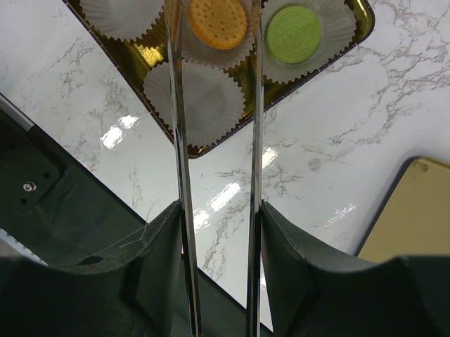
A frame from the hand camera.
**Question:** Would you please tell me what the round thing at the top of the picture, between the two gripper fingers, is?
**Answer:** An orange cookie or cracker

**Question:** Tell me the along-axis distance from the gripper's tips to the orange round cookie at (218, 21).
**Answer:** approx. 13.3 cm

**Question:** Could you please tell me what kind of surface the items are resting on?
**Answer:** They are on a white surface with grey marble veining.

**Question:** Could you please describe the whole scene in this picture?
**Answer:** A gripper with two long, thin metallic fingers reaches over a gold-coloured tray holding pale pleated paper cups, two of which contain round items, one orange and one green. The tray rests on a white marble-patterned surface. A tan object with rounded corners lies at the right, and a dark green piece with a screw-like fitting is at the left.

